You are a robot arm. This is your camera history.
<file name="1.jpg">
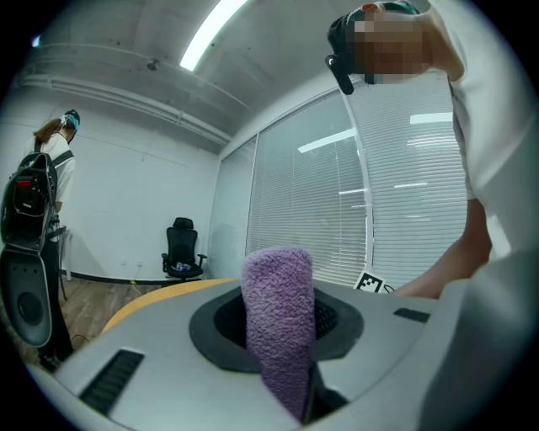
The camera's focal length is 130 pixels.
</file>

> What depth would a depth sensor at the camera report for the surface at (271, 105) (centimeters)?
Depth: 151.4 centimetres.
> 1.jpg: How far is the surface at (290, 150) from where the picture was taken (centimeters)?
Its depth is about 115.3 centimetres.
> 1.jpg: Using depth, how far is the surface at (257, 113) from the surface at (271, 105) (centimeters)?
About 33.6 centimetres apart.
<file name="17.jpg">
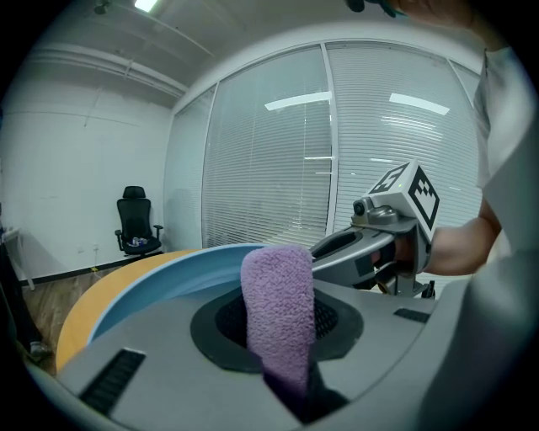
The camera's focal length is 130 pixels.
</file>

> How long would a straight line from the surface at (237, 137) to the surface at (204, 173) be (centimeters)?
48.2 centimetres or so.
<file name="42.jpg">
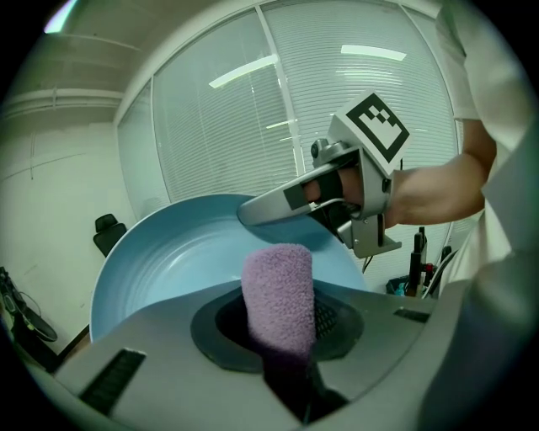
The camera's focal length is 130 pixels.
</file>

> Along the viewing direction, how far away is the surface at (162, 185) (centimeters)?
Depth: 93.1 centimetres.
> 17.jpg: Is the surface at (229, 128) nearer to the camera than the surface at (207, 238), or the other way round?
Going with the surface at (229, 128).
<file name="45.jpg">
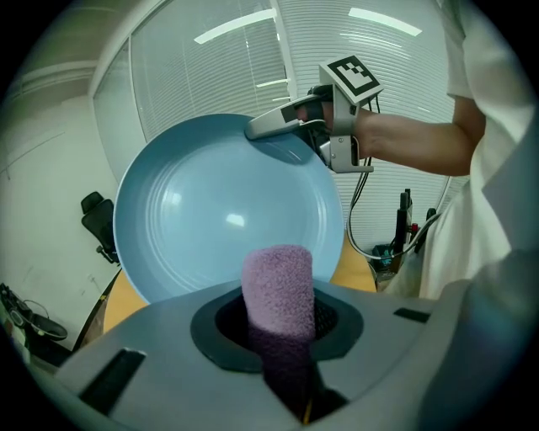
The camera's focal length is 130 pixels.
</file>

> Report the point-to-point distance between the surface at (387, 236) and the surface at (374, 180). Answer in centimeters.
It's about 46.8 centimetres.
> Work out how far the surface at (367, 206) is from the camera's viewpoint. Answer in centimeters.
Around 66.3 centimetres.
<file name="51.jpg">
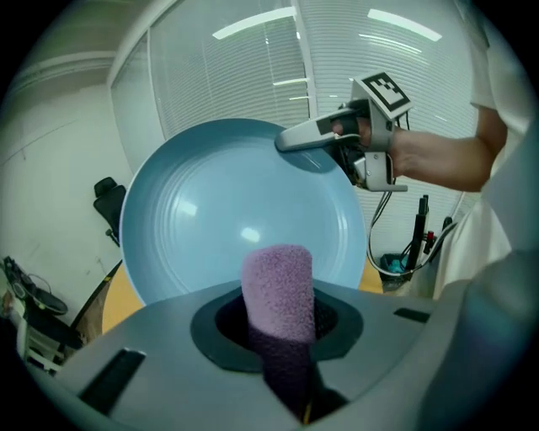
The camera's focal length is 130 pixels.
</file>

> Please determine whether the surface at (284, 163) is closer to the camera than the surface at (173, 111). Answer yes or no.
Yes.
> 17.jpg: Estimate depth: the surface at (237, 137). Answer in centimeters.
Looks like 91.0 centimetres.
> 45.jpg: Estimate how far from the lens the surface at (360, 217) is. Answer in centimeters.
Around 70.9 centimetres.
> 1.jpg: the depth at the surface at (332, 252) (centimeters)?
About 75.9 centimetres.
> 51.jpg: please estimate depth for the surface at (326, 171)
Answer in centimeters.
I'd say 16.3 centimetres.
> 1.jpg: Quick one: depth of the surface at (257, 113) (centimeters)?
The depth is 174.3 centimetres.
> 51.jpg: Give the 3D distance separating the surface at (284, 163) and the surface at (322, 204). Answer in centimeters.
About 7.9 centimetres, straight-line.
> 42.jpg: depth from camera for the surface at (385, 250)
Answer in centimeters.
Roughly 10.9 centimetres.
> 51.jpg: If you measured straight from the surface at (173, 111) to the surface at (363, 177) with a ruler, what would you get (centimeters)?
Around 121.0 centimetres, point to point.
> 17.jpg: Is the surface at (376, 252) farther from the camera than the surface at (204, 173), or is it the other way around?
The surface at (204, 173), it's more distant.
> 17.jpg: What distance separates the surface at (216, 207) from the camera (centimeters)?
The depth is 105.8 centimetres.
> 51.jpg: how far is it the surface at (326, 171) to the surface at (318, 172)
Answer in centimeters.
~1.2 centimetres
